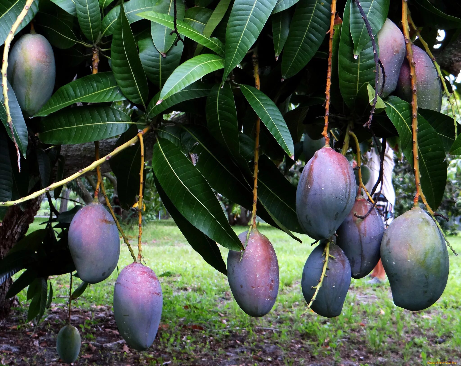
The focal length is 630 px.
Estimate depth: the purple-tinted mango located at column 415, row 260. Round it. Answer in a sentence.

The camera sees the purple-tinted mango located at column 415, row 260 at a depth of 30 inches.

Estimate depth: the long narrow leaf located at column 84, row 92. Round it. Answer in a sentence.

The camera sees the long narrow leaf located at column 84, row 92 at a depth of 34 inches.

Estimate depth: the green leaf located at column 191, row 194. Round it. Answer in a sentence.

The camera sees the green leaf located at column 191, row 194 at a depth of 33 inches.

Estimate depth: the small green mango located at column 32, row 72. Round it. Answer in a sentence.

The camera sees the small green mango located at column 32, row 72 at a depth of 33 inches.

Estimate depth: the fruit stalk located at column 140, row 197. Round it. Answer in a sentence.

The camera sees the fruit stalk located at column 140, row 197 at a depth of 31 inches.

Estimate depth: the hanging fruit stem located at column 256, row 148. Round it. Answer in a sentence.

The camera sees the hanging fruit stem located at column 256, row 148 at a depth of 33 inches.

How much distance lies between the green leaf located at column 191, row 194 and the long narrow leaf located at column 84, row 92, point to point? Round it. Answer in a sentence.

The actual distance between the green leaf located at column 191, row 194 and the long narrow leaf located at column 84, row 92 is close to 8 inches.

